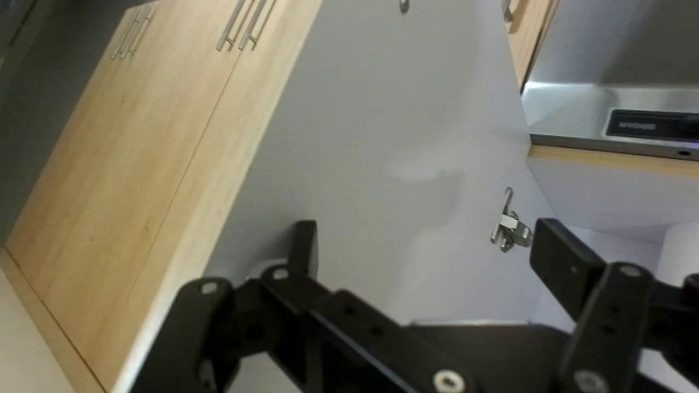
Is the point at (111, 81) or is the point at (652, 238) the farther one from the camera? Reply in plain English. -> It's the point at (111, 81).
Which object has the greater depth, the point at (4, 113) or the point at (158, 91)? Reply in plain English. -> My answer is the point at (4, 113).
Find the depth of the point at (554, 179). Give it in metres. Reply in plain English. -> It's roughly 0.481 metres from the lens.
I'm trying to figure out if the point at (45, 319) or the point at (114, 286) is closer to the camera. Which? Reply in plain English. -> The point at (114, 286) is the nearer one.
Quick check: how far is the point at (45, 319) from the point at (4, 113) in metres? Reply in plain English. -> Around 1.924 metres, point to point.
